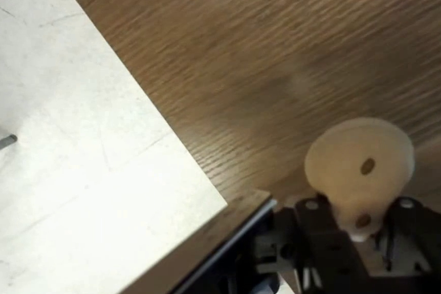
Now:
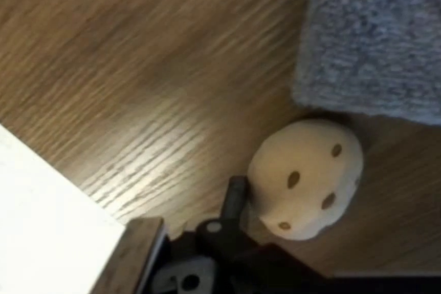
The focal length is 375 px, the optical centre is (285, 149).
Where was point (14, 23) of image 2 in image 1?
[218, 50]
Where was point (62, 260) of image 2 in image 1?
[96, 259]
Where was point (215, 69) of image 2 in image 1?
[391, 113]
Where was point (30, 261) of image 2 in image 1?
[67, 256]
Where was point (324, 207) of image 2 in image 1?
moved
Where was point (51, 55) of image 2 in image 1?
[242, 81]
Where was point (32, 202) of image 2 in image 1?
[81, 199]
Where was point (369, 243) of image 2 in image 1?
out of view
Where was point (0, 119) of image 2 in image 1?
[175, 129]
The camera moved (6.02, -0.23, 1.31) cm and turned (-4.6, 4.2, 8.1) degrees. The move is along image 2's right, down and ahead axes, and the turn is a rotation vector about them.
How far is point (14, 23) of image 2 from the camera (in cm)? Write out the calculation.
Match in image 1: (218, 50)
Lens distortion: small
Corrected for the turn = (218, 50) rotated by (4.6, -4.2, -8.1) degrees = (171, 28)
Disparity in x = 171 − 14 = 157 px
Pixels from centre = 171 − 285 = -114 px
Depth = (focal length × move right − pixels from centre × move ahead) ÷ disparity = (375 × 6.02 − (-114) × 1.31) ÷ 157 = (2257.5 − (-149.34)) ÷ 157 = 2406.84 ÷ 157 = 15.3 cm
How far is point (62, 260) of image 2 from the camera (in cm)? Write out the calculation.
Match in image 1: (96, 259)
Lens distortion: small
Corrected for the turn = (96, 259) rotated by (4.6, -4.2, -8.1) degrees = (81, 258)
Disparity in x = 81 − 62 = 19 px
Pixels from centre = 81 − 285 = -204 px
Depth = (focal length × move right − pixels from centre × move ahead) ÷ disparity = (375 × 6.02 − (-204) × 1.31) ÷ 19 = (2257.5 − (-267.24)) ÷ 19 = 2524.74 ÷ 19 = 132.9 cm
